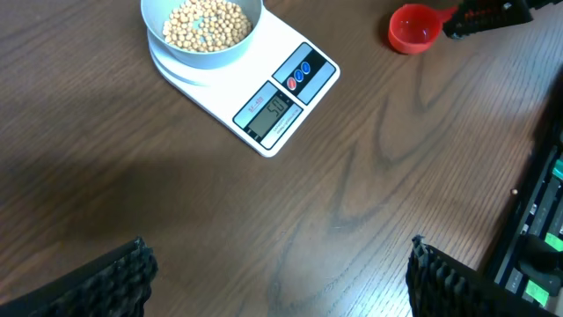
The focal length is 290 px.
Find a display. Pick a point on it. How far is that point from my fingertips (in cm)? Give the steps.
Where the fingertips would meet: pixel (280, 259), depth ≈ 9.5 cm
Display: pixel (273, 111), depth ≈ 33.4 cm
Forward = object depth - fingertip depth = 33.4 - 9.5 = 23.9 cm
Right of the fingertips ≈ -1.1 cm
Down from the fingertips ≈ -8.9 cm
Straight-line distance = √(forward² + right² + down²) = √(23.9² + (-1.1)² + (-8.9)²) = 25.5 cm
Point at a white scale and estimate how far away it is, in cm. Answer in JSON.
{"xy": [241, 92], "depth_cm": 33.1}
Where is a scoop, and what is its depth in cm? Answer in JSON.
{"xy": [417, 21], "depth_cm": 39.2}
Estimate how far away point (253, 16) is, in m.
0.319
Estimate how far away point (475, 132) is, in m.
0.381
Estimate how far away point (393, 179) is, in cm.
34.8
